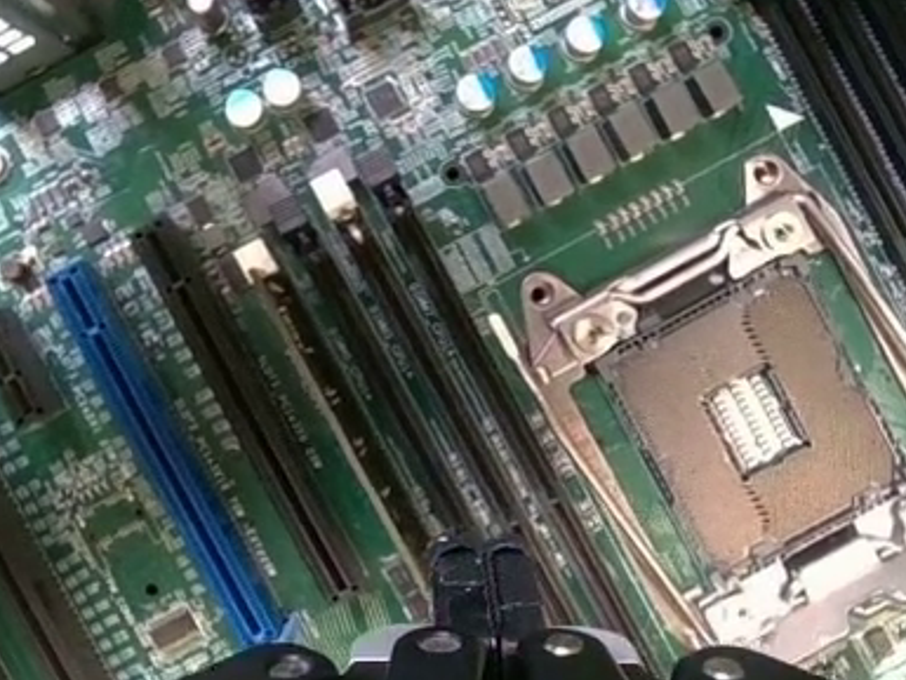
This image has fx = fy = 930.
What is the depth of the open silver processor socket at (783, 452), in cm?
19.7
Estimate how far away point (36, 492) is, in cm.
20.4
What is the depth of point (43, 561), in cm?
20.2
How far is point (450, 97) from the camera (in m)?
0.204
